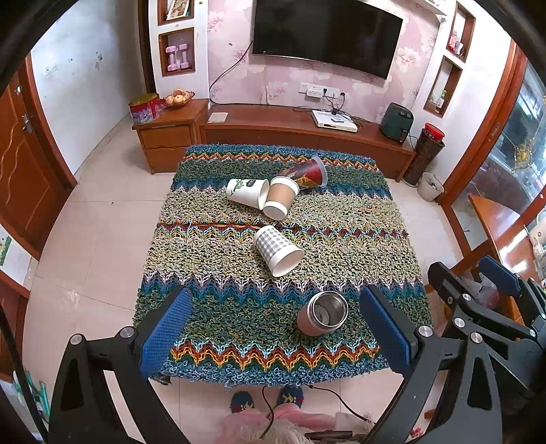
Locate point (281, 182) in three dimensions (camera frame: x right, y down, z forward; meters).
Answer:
(0.017, -0.105, 0.476)

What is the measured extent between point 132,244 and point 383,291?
1.350 m

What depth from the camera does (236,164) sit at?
60.4 centimetres

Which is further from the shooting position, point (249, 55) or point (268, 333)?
point (249, 55)

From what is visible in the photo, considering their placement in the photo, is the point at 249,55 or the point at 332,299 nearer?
the point at 332,299

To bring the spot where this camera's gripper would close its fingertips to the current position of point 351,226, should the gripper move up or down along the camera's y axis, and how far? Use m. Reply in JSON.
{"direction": "up", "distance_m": 0.038}

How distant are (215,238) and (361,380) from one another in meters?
1.018

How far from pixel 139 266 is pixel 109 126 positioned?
2.052 m

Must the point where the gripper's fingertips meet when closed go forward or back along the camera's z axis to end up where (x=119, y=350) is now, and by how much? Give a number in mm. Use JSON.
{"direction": "back", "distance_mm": 77}

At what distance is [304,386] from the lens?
2.584 feet

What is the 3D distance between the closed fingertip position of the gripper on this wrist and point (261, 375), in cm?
28.5

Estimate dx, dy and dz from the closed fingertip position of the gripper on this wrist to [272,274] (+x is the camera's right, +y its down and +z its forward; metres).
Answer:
(-0.002, 0.051, 0.253)

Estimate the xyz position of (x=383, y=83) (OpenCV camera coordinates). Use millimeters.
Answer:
(940, -1243, 1298)

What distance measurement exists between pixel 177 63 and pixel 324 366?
1931mm

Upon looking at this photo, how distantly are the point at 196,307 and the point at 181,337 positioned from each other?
2.72 inches

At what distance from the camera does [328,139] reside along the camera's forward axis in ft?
4.634

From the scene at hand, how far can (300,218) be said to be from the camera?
1.660 ft

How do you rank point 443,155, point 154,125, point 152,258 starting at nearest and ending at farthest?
1. point 152,258
2. point 154,125
3. point 443,155

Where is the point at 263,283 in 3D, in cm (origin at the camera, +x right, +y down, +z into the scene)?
(-2.0, 11.1, 40.9)

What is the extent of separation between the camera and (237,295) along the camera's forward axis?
0.391 m

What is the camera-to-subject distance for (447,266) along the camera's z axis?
49.22 inches

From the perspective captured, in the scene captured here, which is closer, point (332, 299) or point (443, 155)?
point (332, 299)

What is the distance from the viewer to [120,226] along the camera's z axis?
1.177 meters

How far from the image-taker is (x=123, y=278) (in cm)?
98.8

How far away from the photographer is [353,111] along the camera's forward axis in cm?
158.0

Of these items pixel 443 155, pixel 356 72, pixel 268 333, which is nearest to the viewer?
pixel 268 333

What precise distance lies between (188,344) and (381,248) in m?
0.483
